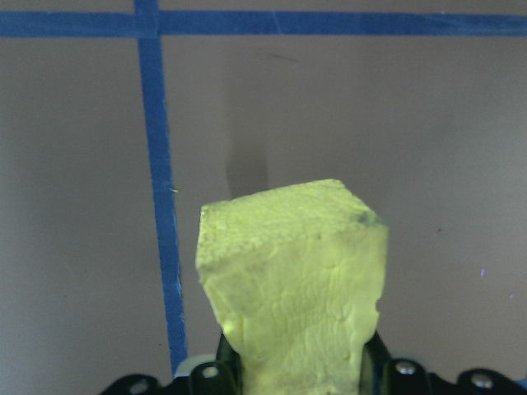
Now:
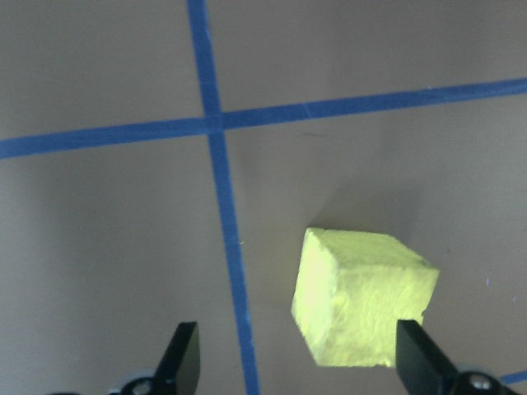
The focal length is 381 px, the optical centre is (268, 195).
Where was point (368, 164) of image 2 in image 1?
[350, 107]
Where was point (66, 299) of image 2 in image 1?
out of view
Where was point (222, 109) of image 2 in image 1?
[160, 6]
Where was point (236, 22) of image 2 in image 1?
out of view
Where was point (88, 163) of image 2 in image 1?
out of view
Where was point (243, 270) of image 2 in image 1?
[176, 227]
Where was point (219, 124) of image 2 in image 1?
[154, 26]
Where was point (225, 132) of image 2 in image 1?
[161, 37]
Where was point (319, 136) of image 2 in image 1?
[288, 59]
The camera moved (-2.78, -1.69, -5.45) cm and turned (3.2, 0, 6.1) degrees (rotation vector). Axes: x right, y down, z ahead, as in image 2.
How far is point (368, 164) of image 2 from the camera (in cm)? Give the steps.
Match in image 1: (350, 107)
Lens distortion: small
Without the rotation = (350, 107) rotated by (-3.2, 0, -6.1) degrees = (340, 121)
Shift in y = 121 - 164 = -43 px
Pixels from centre = 121 - 195 = -74 px
Depth = (focal length × move down - pixels from centre × move ahead) / shift = (381 × (-1.69) - (-74) × (-5.45)) / (-43) = (-643.89 - 403.3) / (-43) = -1047.19 / (-43) = 24.4 cm
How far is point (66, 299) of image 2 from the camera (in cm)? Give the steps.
Match in image 1: out of view, so can't triangulate
Depth by eye ≈ 23.3 cm
